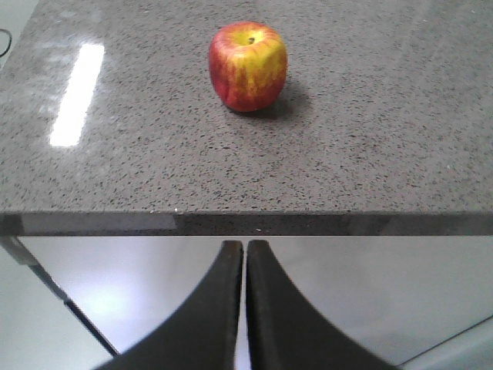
The true width of the apple is 2.7 in.
